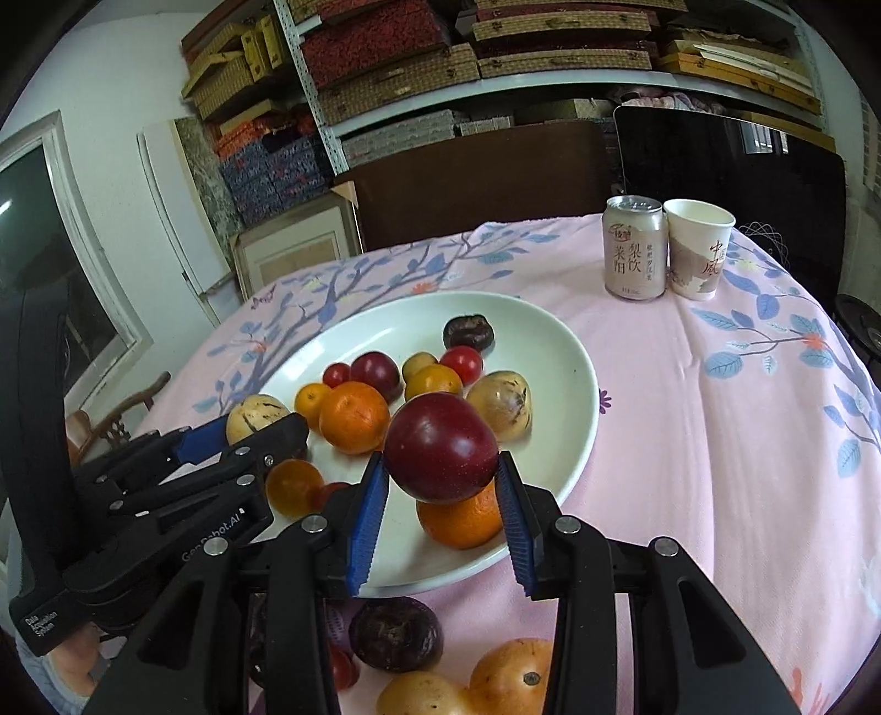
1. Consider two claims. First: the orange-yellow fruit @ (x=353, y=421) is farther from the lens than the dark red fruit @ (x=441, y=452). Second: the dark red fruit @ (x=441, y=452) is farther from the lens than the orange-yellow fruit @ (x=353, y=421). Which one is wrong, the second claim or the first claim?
the second claim
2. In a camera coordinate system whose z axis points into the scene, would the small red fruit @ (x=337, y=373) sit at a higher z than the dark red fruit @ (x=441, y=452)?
yes
